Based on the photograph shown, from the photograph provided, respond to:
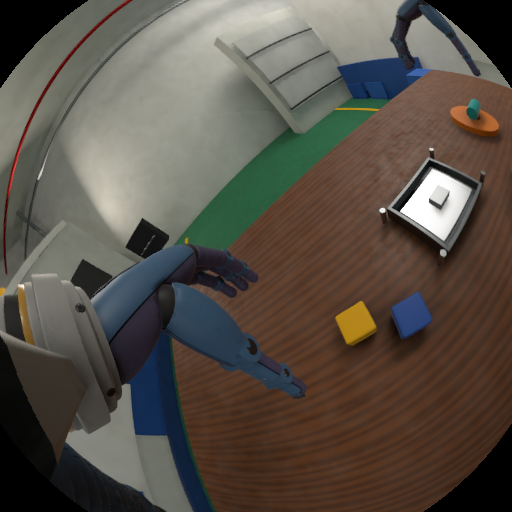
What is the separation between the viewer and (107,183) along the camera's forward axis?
8.351 ft

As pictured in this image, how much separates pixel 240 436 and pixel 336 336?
0.975 feet

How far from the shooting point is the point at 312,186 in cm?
48.9

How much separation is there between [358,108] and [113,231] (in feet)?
17.050

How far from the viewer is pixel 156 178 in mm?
2925

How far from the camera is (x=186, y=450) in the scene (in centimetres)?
102.7

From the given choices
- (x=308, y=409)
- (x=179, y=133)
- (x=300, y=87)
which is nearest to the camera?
(x=308, y=409)

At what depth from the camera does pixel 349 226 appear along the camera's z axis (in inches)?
13.88

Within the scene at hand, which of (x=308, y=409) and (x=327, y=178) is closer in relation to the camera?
(x=308, y=409)

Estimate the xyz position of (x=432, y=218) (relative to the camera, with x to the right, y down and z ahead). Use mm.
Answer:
(316, -67, 217)

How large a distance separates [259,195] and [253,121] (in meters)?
1.824

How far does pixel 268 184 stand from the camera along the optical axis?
7.909ft

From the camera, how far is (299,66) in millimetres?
1738

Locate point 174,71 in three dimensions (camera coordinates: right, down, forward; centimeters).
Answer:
(-141.5, -320.3, 180.7)

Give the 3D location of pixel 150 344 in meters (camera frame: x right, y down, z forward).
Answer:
(-0.043, 0.036, 0.061)

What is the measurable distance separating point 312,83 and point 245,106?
4.303 ft

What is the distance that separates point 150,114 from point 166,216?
2.088 m

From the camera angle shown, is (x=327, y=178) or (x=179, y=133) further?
(x=179, y=133)

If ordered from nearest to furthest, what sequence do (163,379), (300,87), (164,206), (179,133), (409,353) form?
(409,353)
(163,379)
(300,87)
(179,133)
(164,206)

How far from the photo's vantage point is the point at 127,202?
293.7 centimetres

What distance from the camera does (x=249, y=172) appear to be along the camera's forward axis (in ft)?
10.083

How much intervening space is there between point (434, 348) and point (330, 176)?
0.476 meters

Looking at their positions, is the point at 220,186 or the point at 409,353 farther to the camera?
the point at 220,186
